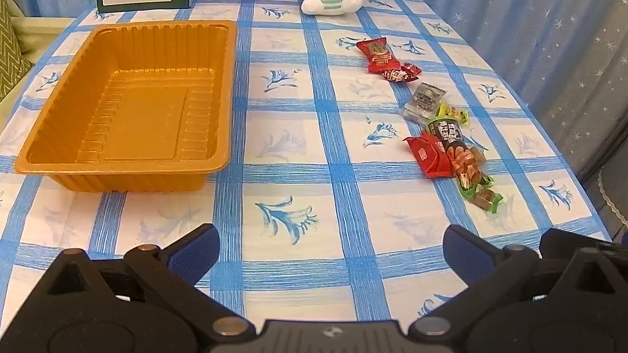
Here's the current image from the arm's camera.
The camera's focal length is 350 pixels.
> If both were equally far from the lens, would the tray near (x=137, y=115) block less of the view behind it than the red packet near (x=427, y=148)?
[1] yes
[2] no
2
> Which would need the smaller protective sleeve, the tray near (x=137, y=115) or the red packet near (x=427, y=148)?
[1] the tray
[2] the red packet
2
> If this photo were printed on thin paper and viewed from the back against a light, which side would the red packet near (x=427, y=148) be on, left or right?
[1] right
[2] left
2
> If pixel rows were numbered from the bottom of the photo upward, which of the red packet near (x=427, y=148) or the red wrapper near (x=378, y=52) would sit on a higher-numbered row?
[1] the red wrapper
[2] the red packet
1
